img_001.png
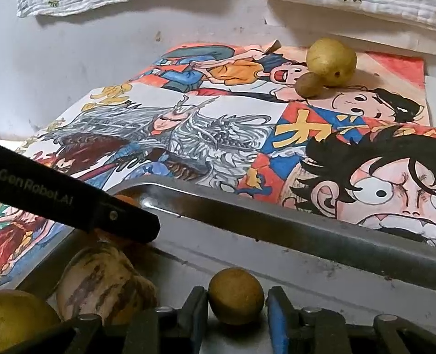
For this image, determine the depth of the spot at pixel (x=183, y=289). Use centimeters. ~18.4 cm
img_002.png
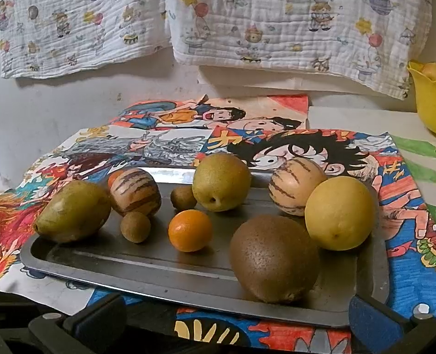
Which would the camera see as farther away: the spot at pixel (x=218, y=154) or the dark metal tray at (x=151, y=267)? the spot at pixel (x=218, y=154)
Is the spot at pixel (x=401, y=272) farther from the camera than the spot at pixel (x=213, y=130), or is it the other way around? the spot at pixel (x=213, y=130)
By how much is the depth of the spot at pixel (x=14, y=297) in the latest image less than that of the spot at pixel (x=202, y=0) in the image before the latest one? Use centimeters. 22.8 cm
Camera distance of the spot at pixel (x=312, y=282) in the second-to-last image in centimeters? ~17.4 cm
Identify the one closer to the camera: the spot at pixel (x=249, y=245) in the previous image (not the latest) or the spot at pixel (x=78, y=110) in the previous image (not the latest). the spot at pixel (x=249, y=245) in the previous image (not the latest)
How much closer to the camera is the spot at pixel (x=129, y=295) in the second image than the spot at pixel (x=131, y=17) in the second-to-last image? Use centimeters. 30.9 cm
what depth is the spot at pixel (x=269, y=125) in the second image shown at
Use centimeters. ~55.4 cm
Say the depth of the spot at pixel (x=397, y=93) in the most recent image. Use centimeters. ~54.3 cm
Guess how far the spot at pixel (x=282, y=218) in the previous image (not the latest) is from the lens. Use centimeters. ~20.0 cm
